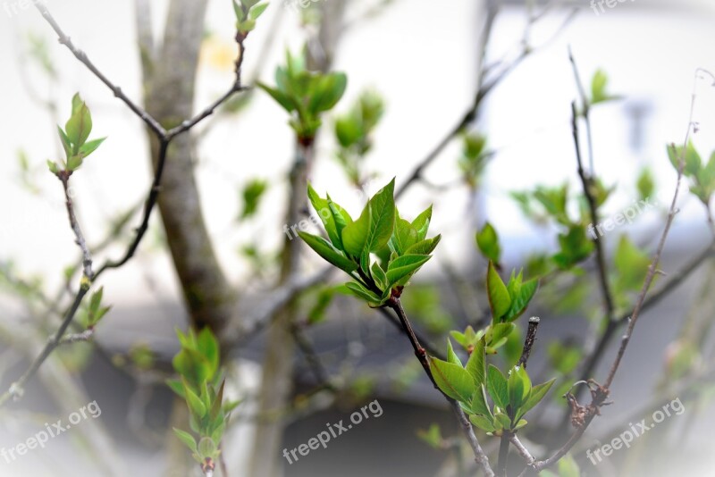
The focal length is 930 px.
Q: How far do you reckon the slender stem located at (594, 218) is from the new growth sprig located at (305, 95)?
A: 171 mm.
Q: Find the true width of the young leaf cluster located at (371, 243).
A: 51 mm.
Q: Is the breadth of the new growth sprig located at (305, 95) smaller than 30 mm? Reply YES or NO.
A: NO.
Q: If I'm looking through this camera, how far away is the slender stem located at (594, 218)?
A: 509 mm.
